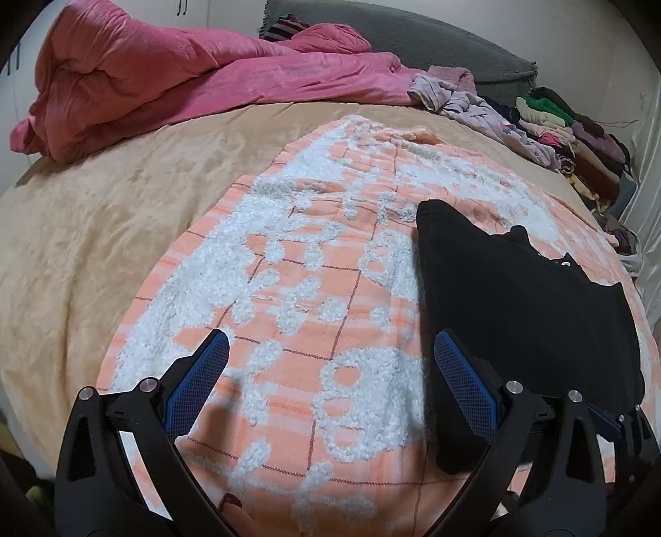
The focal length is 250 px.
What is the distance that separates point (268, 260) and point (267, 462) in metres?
0.15

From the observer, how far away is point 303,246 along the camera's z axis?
0.698ft

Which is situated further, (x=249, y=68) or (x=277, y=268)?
(x=249, y=68)

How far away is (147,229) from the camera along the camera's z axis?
0.21m

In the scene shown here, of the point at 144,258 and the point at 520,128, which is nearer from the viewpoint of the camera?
the point at 144,258

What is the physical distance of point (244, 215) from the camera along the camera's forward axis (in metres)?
0.23

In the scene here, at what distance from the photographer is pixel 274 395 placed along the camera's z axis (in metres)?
0.13

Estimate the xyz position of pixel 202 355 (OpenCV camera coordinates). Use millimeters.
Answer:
(-50, 36, 87)

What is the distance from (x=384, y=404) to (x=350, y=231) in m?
0.15

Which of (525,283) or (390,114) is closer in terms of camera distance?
(525,283)

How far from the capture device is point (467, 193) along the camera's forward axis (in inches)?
13.06

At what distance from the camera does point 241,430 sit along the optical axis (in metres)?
0.11

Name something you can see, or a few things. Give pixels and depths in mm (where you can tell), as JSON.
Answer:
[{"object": "grey headboard cushion", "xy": [434, 37]}, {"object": "beige bed cover", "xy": [103, 214]}, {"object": "blanket", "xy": [288, 288], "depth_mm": 186}, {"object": "garment", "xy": [524, 306], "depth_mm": 169}, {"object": "pink duvet", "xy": [165, 82], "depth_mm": 369}]

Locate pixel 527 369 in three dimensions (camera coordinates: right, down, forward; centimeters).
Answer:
(14.5, 7.8, 13.3)

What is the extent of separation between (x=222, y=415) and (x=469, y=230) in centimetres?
24.4

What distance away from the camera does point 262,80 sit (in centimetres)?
53.8

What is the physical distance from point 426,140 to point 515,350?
44.2 cm

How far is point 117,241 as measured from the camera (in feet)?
0.63
